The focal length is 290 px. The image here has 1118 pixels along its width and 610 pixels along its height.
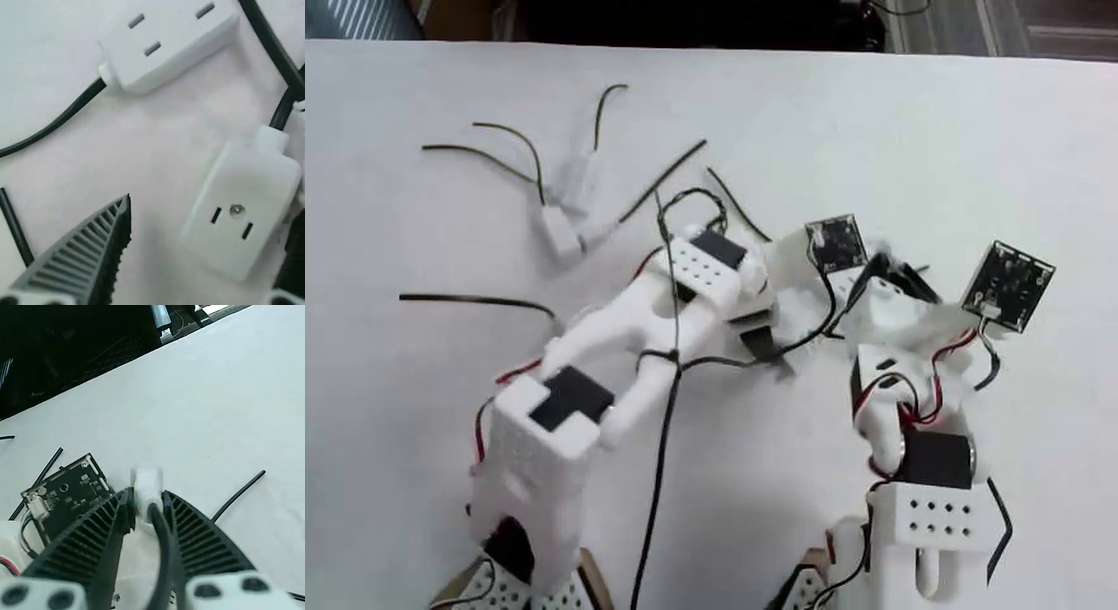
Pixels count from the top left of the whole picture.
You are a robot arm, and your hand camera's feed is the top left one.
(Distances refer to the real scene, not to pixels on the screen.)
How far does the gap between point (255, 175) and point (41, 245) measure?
0.115m

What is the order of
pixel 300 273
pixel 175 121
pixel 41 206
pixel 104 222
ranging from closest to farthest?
pixel 300 273 < pixel 104 222 < pixel 175 121 < pixel 41 206

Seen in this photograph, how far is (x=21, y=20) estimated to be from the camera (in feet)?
0.465

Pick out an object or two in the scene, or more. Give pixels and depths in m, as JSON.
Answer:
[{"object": "outlet socket", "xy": [245, 191], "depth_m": 0.104}]

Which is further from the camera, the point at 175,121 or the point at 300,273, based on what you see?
the point at 175,121

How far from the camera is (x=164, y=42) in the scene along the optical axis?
0.106m

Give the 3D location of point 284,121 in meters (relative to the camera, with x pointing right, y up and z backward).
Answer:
(0.049, 0.011, -0.107)

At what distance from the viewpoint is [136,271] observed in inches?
5.48

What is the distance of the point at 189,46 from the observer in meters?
0.104

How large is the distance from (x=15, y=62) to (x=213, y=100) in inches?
3.98

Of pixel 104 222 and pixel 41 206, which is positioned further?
pixel 41 206

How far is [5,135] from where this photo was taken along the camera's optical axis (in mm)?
151

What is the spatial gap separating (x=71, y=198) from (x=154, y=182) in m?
0.044

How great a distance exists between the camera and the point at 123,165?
0.135 meters

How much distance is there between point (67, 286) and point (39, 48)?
11.2 cm

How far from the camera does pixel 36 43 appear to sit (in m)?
0.141

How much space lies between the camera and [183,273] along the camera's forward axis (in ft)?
0.437

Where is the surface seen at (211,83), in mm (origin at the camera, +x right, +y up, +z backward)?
(25, 29, -121)
